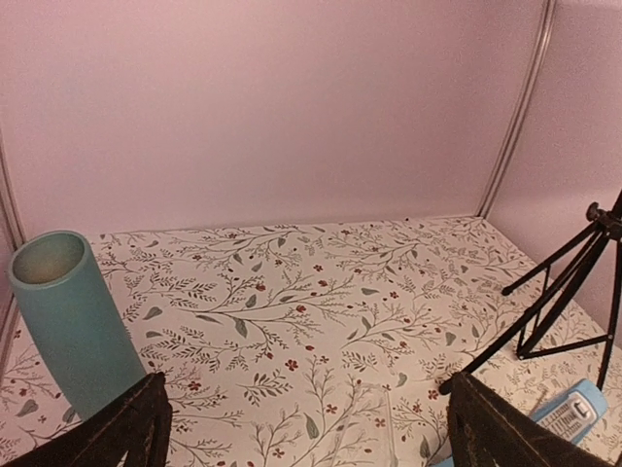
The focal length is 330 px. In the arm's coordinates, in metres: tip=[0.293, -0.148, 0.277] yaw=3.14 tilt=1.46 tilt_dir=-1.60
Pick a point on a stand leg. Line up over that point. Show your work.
Stand leg: pixel (590, 229)
Going straight down, the gripper lands: below the picture
Error right in the picture ≈ 0.386 m
Error up in the picture ≈ 0.229 m
Picture right, in the arm's axes = (cos(yaw), sin(yaw)) = (cos(3.14), sin(3.14)) = (-1.000, 0.002)
Picture up, in the arm's axes = (-sin(yaw), cos(yaw)) = (-0.002, -1.000)
Move = error right × picture right + error up × picture up = 0.386 × (-1.000, 0.002) + 0.229 × (-0.002, -1.000) = (-0.386, -0.228) m
Goal = tip + move = (0.293, -0.148) + (-0.386, -0.228) = (-0.093, -0.376) m
Distance to move = √((-0.386)² + (-0.228)²) = 0.448 m
Lined up before the move (within 0.02 m)? 0.448 ≥ 0.02, so no
